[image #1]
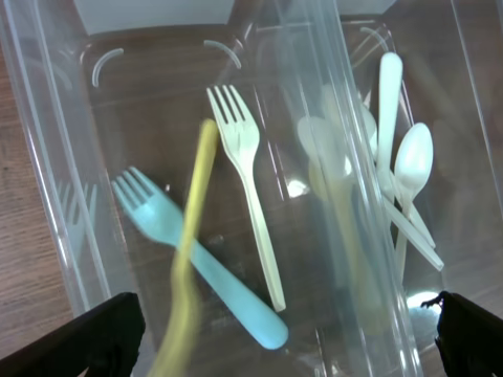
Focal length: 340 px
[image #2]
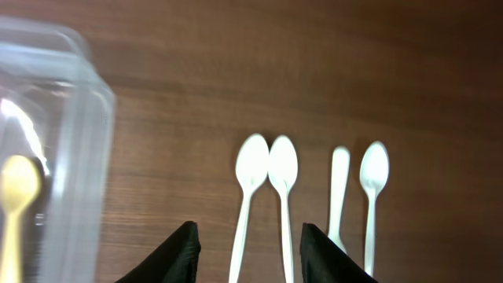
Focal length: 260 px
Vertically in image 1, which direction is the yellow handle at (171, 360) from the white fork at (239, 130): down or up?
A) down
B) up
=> A
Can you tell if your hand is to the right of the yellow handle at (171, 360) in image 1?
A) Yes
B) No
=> A
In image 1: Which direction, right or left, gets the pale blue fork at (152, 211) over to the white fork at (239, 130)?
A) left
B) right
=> B
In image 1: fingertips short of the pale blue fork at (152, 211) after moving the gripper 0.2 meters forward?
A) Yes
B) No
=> B
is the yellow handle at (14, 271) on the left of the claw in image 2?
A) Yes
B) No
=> A
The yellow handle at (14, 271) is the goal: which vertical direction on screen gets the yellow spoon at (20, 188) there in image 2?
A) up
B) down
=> B
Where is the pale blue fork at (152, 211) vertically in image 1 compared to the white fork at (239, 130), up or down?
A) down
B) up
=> A
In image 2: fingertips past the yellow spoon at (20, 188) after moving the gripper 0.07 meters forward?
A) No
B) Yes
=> A
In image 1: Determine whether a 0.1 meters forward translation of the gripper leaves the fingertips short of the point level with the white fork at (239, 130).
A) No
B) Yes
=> B
